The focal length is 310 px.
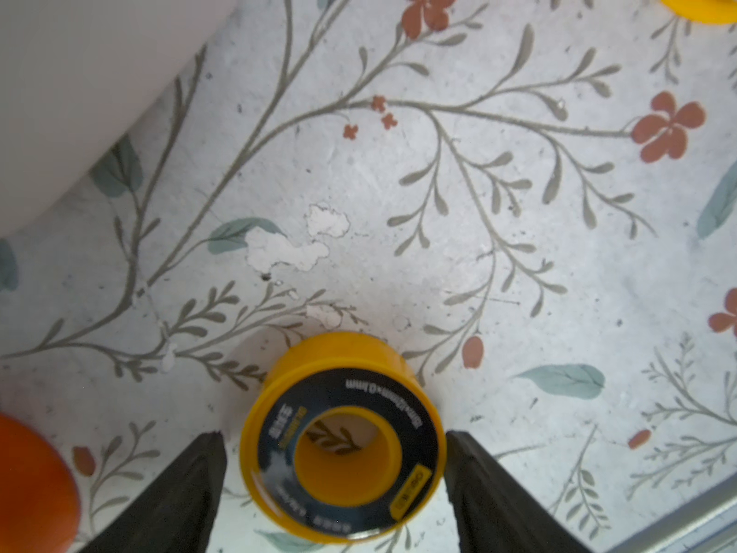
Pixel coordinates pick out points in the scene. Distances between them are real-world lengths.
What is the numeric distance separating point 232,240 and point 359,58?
57mm

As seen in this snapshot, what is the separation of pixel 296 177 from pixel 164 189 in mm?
36

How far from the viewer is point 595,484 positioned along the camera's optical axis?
12.1 centimetres

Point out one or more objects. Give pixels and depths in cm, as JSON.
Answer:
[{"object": "black-faced yellow roll", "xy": [344, 440], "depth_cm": 10.2}]

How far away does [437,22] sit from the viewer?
8.1cm

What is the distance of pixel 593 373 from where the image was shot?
4.27 inches

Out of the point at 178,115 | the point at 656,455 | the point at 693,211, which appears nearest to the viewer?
the point at 178,115

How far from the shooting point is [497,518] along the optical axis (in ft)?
0.23

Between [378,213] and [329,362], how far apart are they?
0.04m

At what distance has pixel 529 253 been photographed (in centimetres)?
9.6

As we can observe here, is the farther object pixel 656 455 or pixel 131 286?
pixel 656 455

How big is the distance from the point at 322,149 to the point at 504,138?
0.164ft

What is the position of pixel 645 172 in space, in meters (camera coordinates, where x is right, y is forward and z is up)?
(0.078, 0.095, 0.028)

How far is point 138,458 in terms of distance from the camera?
96 millimetres

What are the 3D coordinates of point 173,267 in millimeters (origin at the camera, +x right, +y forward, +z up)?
(-56, 85, 3)

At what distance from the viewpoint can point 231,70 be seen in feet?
0.25

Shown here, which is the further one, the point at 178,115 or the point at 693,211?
the point at 693,211

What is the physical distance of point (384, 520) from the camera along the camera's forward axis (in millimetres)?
91
